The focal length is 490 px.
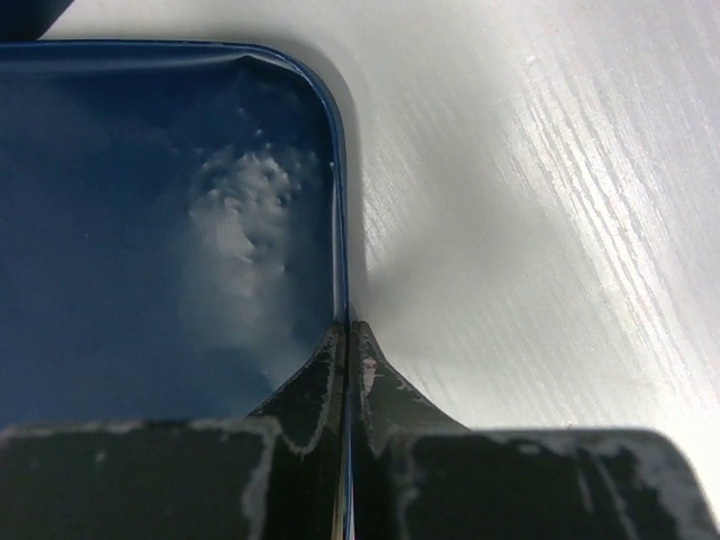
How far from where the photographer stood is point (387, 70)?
0.126 metres

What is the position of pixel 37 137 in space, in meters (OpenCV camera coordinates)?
(-0.101, -0.042, 0.150)

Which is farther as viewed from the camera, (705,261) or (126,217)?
(126,217)

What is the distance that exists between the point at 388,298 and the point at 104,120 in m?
0.101

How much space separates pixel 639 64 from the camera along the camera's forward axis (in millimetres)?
115

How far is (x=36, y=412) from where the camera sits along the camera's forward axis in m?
0.187

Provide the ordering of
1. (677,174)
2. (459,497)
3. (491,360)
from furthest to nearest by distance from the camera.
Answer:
(491,360), (677,174), (459,497)

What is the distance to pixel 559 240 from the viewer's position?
131 mm

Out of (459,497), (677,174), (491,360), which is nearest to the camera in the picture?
(459,497)

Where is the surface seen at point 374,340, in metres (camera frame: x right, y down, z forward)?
(0.004, 0.018, 0.124)

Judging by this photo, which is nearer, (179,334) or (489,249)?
(489,249)

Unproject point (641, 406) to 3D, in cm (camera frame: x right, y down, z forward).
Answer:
(8.2, 4.0, 14.1)

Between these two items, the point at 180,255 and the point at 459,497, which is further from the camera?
the point at 180,255

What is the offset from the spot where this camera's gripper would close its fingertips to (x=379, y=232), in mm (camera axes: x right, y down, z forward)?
(9, -30, -10)

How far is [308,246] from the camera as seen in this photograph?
145 millimetres

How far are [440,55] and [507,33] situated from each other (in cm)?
1.7

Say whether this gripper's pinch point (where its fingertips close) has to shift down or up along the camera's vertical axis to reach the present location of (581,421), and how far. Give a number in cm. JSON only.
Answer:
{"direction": "down", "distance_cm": 2.7}

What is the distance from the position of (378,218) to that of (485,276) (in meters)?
0.034

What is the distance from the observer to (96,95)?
143mm

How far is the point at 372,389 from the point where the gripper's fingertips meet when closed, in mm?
57

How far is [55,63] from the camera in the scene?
0.465 ft

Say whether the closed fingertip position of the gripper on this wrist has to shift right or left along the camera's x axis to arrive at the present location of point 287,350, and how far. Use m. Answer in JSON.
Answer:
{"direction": "left", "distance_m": 0.020}

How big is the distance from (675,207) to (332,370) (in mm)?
96

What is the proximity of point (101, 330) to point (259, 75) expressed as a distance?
0.343 feet

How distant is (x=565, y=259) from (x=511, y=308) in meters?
0.020

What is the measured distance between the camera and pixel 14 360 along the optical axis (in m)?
0.181

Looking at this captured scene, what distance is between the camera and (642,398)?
14.0cm
